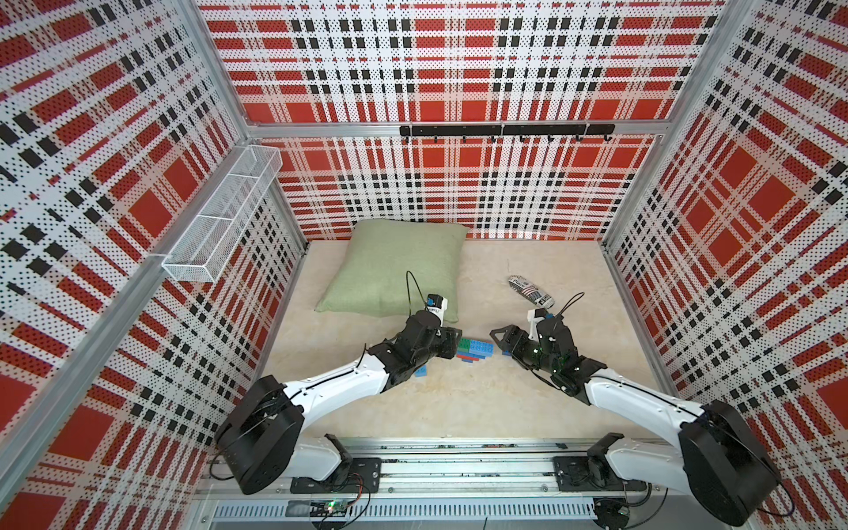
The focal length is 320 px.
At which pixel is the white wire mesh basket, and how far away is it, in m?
(202, 255), 0.696 m
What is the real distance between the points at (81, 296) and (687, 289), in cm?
129.4
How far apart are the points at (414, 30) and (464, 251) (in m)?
0.657
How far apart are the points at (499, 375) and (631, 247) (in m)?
0.681
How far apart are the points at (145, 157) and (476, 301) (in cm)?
86.3
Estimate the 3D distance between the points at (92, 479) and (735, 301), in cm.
128.3
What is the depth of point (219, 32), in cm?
75.5
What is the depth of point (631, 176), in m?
1.060
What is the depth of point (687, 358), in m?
0.889
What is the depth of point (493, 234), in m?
1.279
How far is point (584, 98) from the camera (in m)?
0.874
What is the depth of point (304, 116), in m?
0.899
